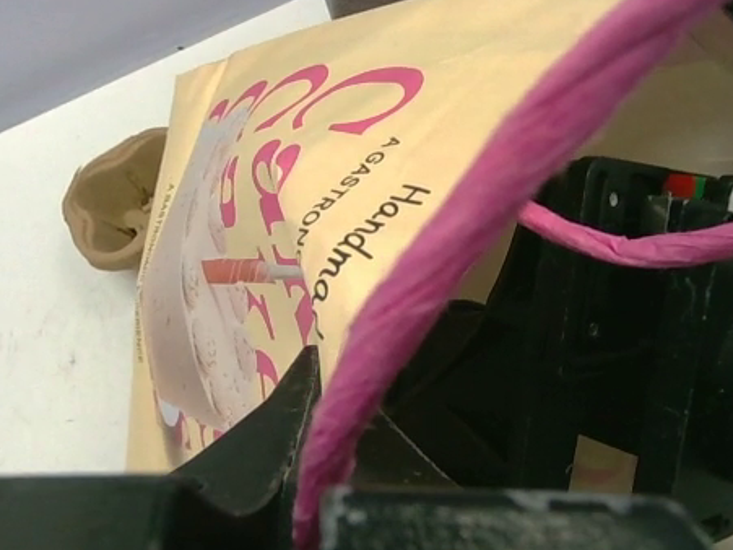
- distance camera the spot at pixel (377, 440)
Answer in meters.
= 0.091
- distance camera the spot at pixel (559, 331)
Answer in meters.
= 0.150
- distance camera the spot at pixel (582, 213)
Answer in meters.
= 0.146
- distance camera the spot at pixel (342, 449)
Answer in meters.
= 0.085
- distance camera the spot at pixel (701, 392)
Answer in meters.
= 0.151
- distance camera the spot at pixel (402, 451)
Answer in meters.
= 0.087
